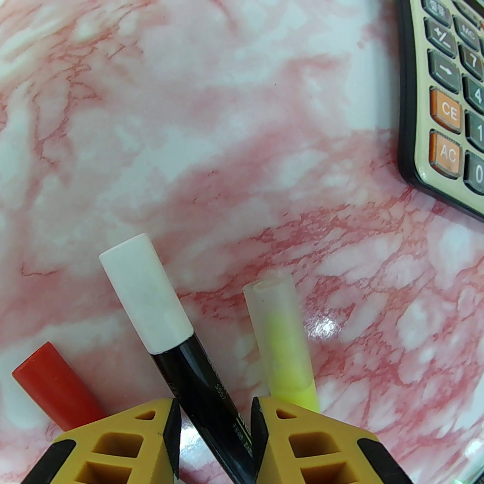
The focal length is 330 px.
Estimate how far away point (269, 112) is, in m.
0.100
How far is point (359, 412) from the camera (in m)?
0.110
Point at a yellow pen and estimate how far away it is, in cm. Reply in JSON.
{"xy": [296, 386], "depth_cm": 9.2}
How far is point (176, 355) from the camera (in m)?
0.084
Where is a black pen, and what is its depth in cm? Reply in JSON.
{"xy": [204, 386], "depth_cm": 8.6}
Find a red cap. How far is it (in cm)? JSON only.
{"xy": [59, 386], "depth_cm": 8.7}
